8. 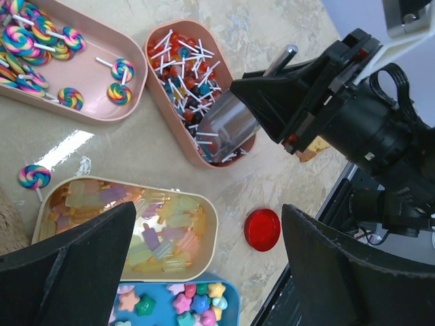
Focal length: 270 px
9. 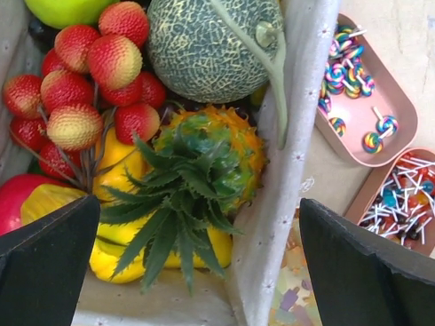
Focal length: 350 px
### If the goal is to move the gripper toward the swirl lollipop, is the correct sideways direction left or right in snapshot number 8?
Left

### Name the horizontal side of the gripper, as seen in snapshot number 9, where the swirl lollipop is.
Right

